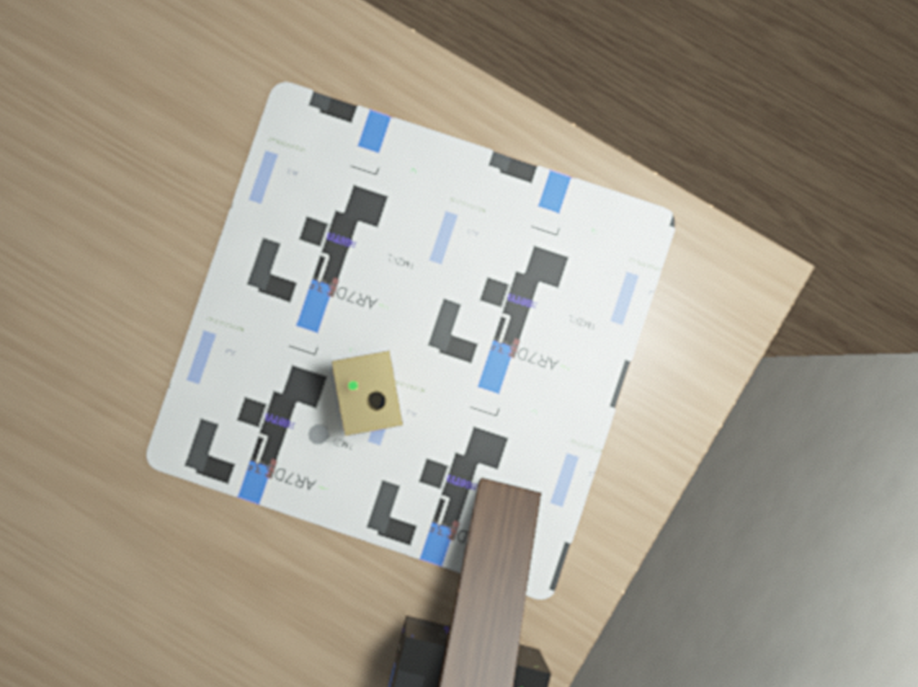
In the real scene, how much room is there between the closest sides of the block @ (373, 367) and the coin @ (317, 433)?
About 1.9 cm.
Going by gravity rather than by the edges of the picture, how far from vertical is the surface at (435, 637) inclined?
About 1 degree.
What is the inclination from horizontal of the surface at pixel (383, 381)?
About 0 degrees.
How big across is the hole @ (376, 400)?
About 1.9 cm.
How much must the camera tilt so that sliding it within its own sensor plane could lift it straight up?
About 86 degrees.
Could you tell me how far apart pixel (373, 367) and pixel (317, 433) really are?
About 9.8 cm.
